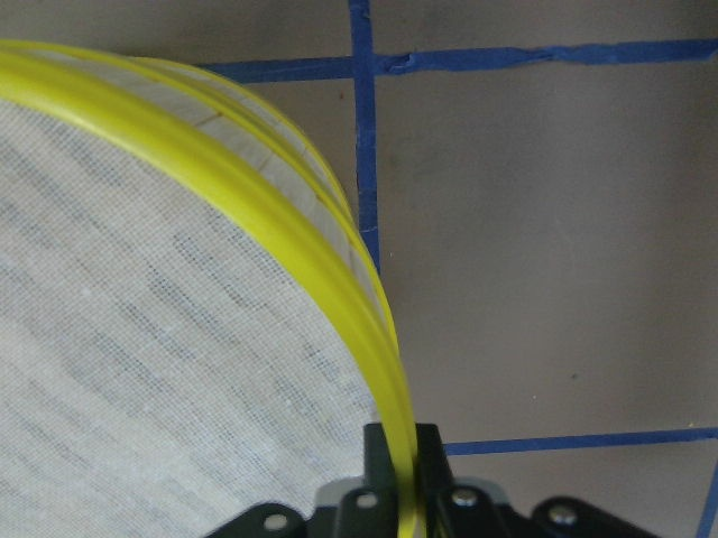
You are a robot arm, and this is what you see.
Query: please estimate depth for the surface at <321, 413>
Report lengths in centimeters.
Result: Roughly 16.0 cm from the viewpoint.
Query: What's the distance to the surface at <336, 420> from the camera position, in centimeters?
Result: 16.0 cm, roughly.
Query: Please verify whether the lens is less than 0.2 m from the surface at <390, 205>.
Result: no
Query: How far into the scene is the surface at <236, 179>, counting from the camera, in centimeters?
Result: 10.6 cm from the camera.
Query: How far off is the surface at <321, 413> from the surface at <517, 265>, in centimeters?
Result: Just about 17.5 cm.
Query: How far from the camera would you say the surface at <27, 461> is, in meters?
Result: 0.171 m from the camera.
